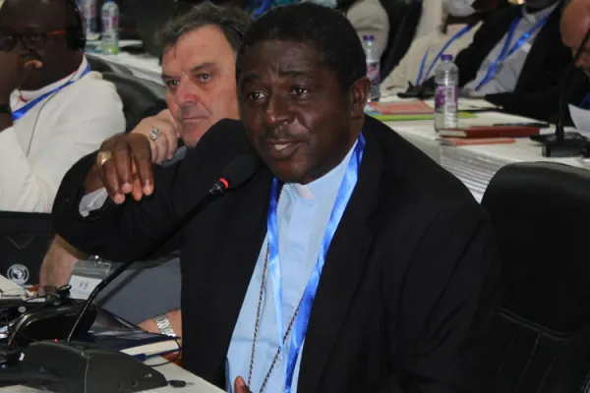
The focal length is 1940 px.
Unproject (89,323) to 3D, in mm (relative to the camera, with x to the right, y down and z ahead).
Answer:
(-323, 201, 3062)

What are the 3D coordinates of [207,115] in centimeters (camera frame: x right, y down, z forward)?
(-20, -18, 440)

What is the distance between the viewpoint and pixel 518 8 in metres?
8.88

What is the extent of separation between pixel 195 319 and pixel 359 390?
44cm

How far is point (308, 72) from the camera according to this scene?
2973 millimetres

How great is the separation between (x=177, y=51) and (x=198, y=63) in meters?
0.08

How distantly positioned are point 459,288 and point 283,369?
39cm

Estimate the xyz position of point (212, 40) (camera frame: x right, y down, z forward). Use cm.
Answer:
(-19, -36, 447)

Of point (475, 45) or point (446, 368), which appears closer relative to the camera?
point (446, 368)

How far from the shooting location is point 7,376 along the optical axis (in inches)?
106

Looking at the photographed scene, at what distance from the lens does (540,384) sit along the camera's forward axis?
10.1 feet

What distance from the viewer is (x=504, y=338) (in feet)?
10.6

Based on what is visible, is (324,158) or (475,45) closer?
(324,158)

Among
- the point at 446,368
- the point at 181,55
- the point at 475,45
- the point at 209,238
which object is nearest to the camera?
the point at 446,368

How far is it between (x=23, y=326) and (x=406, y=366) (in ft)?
1.91

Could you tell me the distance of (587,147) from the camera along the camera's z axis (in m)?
5.21

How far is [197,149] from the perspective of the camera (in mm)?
3695

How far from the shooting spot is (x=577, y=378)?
2.96 metres

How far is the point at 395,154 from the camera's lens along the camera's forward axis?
10.4 ft

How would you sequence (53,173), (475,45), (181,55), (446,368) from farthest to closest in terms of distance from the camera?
(475,45) → (53,173) → (181,55) → (446,368)

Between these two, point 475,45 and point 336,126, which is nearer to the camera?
point 336,126

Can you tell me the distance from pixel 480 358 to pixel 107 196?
3.43ft

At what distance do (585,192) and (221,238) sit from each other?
0.70 m
